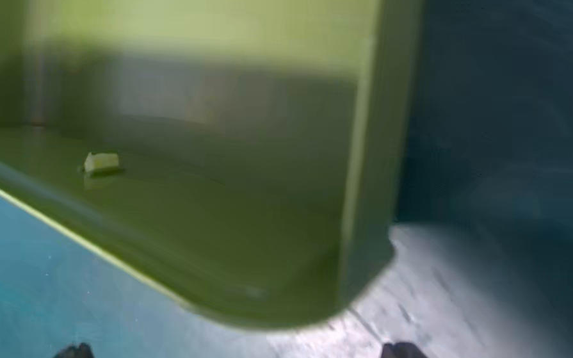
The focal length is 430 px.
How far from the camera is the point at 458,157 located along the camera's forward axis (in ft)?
0.403

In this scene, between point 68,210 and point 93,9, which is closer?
point 68,210

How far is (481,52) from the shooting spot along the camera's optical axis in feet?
0.386

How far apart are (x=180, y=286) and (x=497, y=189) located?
83 mm

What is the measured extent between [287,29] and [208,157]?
52 millimetres

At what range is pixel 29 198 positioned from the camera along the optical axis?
4.69 inches

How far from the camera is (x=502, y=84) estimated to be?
0.116 metres

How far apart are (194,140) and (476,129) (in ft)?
0.304

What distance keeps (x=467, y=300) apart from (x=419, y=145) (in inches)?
1.57

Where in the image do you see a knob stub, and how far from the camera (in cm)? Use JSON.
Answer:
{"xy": [100, 162], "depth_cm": 13.7}

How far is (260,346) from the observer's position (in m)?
0.160

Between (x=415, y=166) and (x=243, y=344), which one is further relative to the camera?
(x=243, y=344)

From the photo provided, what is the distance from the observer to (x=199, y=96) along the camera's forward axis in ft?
0.509

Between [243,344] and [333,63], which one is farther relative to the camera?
[243,344]

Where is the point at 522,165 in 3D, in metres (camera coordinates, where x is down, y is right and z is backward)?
(-0.004, 0.057, -0.116)

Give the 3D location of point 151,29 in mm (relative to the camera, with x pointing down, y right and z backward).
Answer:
(-56, -54, -163)

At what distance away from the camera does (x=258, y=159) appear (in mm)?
147

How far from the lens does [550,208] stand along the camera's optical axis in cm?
11.4
